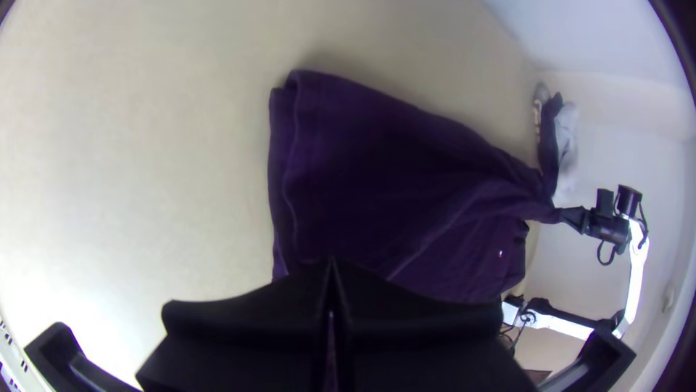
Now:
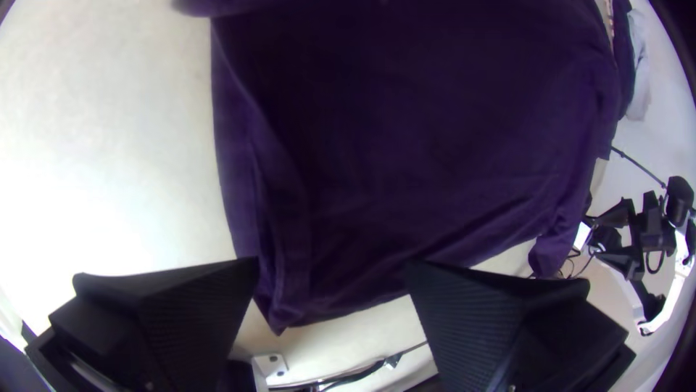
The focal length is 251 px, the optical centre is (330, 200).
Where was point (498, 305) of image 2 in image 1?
on the gripper
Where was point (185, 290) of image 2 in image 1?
on the gripper
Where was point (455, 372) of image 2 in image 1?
on the gripper
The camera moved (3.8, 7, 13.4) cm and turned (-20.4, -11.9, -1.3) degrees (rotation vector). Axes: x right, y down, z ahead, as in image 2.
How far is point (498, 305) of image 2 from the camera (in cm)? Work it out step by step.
Match in image 1: it moves with the camera, so can't triangulate
Estimated depth ≈ 4.8 cm
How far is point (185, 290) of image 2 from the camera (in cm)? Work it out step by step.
Match in image 1: it moves with the camera, so can't triangulate
Estimated depth ≈ 5.5 cm
